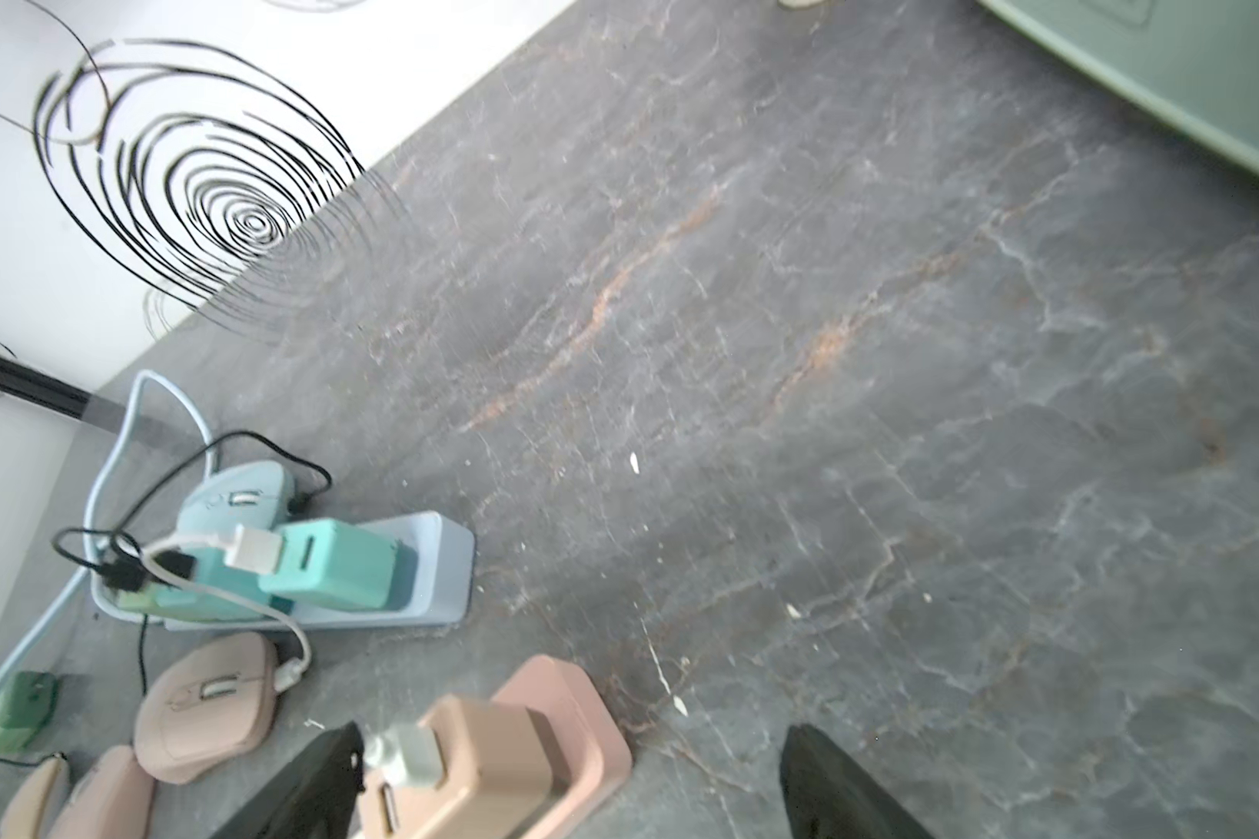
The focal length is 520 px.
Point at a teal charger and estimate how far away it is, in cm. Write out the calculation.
Position in the image: (337, 562)
Edge pixels: (319, 605), (339, 522)
Apparent size = √((339 - 319)² + (605 - 522)²) = 85 px
True size ≈ 3.1 cm
Depth = focal length · true size / apparent size = 520 · 3.1 / 85 = 19.0 cm
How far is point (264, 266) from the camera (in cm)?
54.7
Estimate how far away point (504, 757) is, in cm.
13.5
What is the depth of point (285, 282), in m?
0.498
